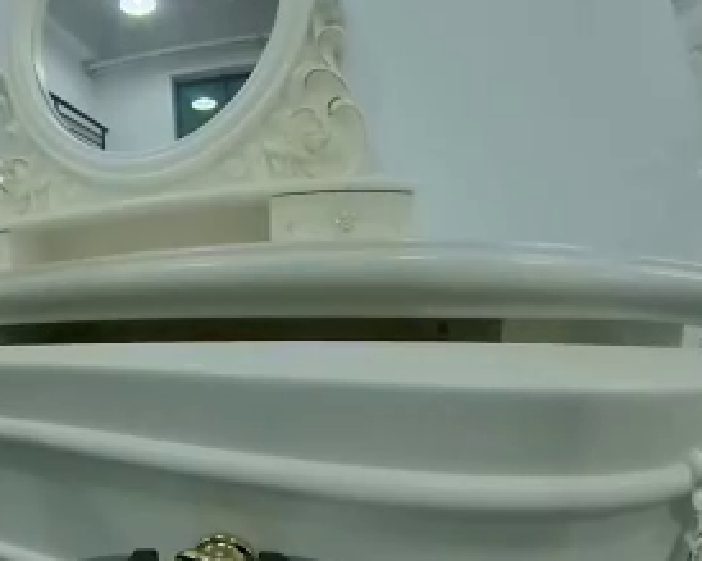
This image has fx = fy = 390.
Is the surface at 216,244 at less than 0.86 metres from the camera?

yes

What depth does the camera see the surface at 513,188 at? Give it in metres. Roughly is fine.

about 0.63 metres

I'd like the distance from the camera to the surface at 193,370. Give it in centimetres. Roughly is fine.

about 9 centimetres

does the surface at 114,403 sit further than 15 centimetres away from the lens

no

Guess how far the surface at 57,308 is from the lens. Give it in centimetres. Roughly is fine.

about 16 centimetres

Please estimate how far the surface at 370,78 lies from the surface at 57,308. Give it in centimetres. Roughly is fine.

about 57 centimetres

